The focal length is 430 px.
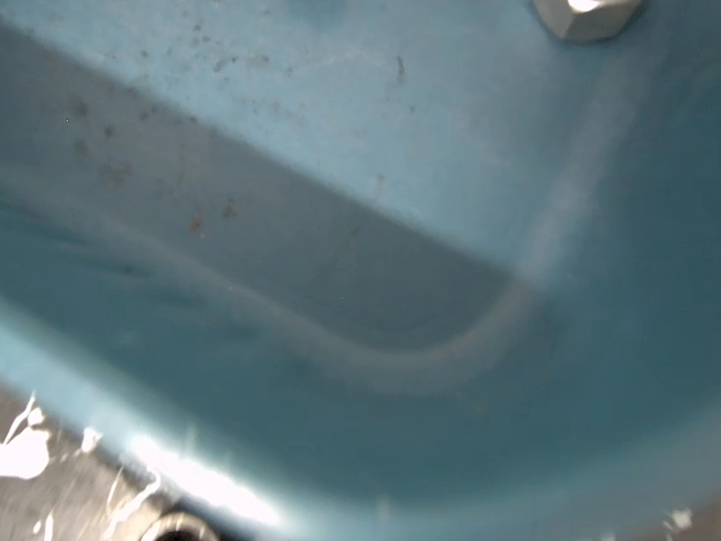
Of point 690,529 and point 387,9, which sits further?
point 387,9

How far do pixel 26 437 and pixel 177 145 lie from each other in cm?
8.4

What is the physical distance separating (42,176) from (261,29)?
0.073m

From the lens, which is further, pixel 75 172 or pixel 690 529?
pixel 75 172

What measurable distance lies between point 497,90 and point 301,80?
0.173ft

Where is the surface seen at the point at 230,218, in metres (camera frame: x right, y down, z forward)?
(-0.035, -0.012, 0.113)

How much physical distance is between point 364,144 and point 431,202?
0.91 inches

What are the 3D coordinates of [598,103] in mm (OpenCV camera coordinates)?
(61, -40, 113)

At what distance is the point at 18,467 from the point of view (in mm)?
108

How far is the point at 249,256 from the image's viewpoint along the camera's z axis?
11.1 cm

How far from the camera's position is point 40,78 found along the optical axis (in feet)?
0.410

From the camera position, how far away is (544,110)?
0.373 feet

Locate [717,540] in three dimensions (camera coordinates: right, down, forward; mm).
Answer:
(82, 58, 95)

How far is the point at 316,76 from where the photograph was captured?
4.70 inches

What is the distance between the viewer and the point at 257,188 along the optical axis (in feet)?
0.376

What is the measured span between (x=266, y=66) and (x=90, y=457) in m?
0.109

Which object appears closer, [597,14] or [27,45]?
[597,14]

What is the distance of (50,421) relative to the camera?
0.109m

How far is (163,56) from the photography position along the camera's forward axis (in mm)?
124

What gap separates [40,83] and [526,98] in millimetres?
137

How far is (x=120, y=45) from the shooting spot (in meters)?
0.125
